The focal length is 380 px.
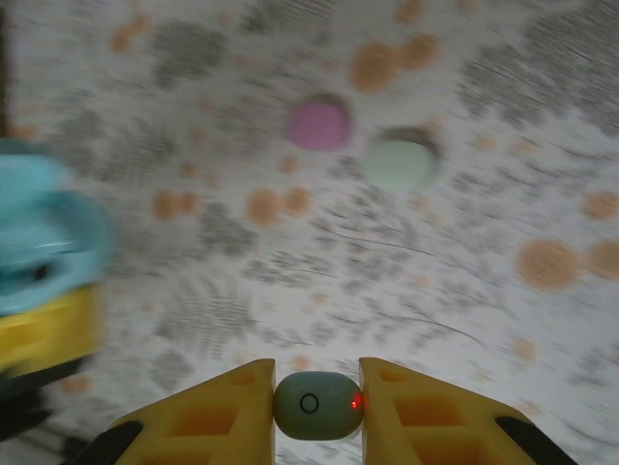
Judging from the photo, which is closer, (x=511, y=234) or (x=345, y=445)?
(x=511, y=234)

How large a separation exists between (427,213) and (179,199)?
0.290 metres

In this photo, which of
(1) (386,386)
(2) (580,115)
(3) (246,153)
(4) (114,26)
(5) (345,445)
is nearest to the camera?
(1) (386,386)

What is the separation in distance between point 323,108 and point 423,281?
0.176 m

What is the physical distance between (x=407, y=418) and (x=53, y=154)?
2.194 feet

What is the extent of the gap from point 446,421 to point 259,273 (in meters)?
0.340

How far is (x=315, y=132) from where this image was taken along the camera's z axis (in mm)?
341

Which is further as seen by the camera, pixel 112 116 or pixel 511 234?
pixel 112 116

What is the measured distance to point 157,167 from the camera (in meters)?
0.470

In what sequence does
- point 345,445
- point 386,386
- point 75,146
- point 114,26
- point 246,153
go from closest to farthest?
point 386,386 < point 345,445 < point 246,153 < point 114,26 < point 75,146

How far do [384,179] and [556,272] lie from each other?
0.484ft

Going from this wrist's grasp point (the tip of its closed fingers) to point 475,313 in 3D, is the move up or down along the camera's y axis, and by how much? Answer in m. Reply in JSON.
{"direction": "down", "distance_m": 0.030}

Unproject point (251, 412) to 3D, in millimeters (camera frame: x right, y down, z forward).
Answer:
(-11, 32, 66)

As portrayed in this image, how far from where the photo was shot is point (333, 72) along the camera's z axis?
0.361 m

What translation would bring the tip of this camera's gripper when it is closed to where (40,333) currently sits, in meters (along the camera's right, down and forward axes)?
(-0.111, 0.005, 0.057)

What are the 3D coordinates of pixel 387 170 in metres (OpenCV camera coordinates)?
(0.062, -0.051, 0.314)

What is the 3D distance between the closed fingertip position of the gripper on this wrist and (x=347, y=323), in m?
0.268

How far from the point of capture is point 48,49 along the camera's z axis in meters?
0.578

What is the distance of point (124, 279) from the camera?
499 millimetres

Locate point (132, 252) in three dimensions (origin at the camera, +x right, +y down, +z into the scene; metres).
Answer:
(-0.234, 0.026, 0.491)

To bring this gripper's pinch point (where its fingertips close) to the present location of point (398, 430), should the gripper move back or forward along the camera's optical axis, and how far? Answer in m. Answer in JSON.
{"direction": "back", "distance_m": 0.033}

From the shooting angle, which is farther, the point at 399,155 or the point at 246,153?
the point at 246,153

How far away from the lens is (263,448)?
0.066m

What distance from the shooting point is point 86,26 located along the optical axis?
0.535 meters

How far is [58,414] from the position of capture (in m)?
0.572

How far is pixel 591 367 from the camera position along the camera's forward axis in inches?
10.60

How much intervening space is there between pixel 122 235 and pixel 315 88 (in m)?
0.323
